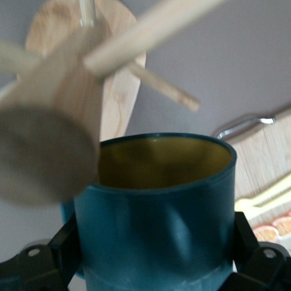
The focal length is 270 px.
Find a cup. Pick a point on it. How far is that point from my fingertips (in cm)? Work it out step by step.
Where the fingertips would meet: at (159, 229), depth: about 16.4 cm
Cup: at (161, 222), depth: about 9.9 cm
Forward = object depth - fingertip depth = 9.9 - 16.4 = -6.5 cm
Right of the fingertips: about 0.5 cm
Down from the fingertips: about -2.8 cm
Distance = sqrt(forward^2 + right^2 + down^2) = sqrt((-6.5)^2 + 0.5^2 + (-2.8)^2) = 7.1 cm
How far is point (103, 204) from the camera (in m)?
0.100
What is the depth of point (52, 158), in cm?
7.4
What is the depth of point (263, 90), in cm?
38.7
